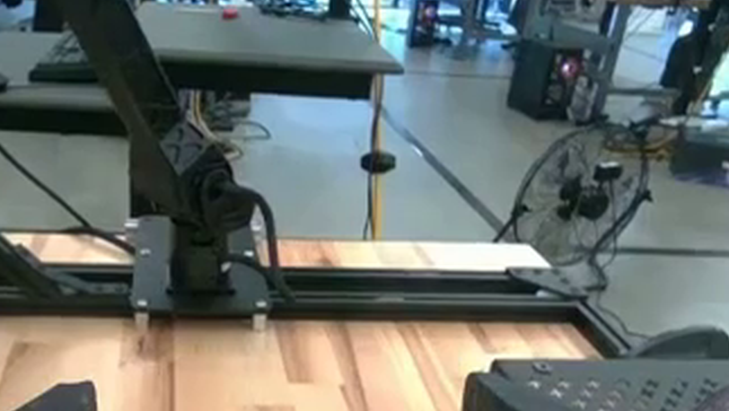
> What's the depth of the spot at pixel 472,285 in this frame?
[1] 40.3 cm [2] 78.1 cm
2
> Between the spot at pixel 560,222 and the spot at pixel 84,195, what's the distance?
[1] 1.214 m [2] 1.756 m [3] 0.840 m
2
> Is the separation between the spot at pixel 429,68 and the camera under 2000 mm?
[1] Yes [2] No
2
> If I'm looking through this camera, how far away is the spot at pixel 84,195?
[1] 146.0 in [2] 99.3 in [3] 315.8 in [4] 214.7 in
2
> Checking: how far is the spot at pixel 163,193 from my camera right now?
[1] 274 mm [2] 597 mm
2
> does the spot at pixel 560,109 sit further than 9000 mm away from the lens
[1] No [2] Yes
1
